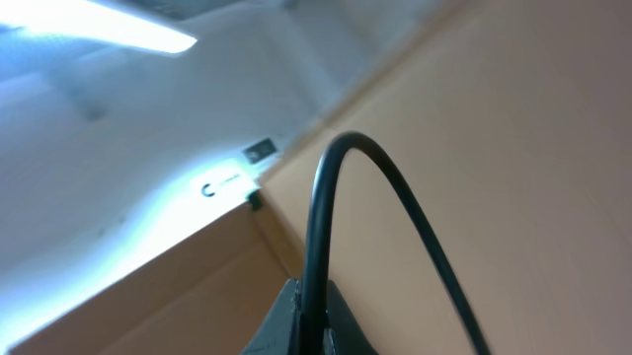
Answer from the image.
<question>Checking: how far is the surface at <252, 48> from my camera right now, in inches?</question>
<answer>94 inches</answer>
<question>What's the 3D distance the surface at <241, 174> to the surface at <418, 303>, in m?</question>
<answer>1.81 meters</answer>
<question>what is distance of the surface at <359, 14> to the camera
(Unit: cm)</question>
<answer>237 centimeters</answer>
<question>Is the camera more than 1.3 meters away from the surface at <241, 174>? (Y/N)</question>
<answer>Y</answer>
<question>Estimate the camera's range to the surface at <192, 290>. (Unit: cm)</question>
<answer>96 centimeters</answer>
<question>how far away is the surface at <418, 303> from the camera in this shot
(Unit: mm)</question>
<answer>722 millimeters</answer>
